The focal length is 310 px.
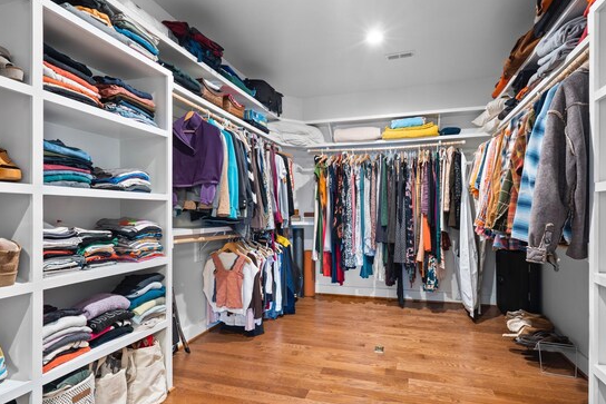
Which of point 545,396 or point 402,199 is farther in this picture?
point 402,199

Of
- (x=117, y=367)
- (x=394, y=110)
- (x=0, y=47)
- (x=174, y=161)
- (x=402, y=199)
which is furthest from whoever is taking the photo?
(x=394, y=110)

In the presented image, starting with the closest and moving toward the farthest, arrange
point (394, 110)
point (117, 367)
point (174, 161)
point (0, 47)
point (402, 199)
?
point (0, 47)
point (117, 367)
point (174, 161)
point (402, 199)
point (394, 110)

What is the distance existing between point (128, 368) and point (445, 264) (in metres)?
3.03

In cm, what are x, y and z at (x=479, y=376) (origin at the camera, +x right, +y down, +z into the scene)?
(113, 112, 187)

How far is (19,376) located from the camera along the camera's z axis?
1166mm

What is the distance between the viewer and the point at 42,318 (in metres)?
1.22

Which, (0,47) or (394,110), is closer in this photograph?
(0,47)

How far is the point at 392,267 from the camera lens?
326 centimetres

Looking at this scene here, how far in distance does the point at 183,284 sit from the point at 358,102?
2.94 meters

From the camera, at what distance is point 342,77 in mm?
3512

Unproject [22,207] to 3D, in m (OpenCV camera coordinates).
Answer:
(-1.06, 0.02, 1.21)

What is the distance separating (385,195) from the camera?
322cm

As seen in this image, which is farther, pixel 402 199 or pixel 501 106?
pixel 402 199

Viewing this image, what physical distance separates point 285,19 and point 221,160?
1.26 meters

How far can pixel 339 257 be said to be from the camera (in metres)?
3.48

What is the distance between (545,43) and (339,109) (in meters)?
2.54

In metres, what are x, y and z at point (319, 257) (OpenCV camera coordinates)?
(0.20, 0.66, 3.57)

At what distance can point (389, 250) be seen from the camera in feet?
10.7

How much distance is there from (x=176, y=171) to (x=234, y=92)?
106cm

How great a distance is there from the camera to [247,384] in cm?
185

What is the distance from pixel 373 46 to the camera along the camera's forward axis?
2.82 m

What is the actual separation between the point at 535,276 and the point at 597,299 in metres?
1.94
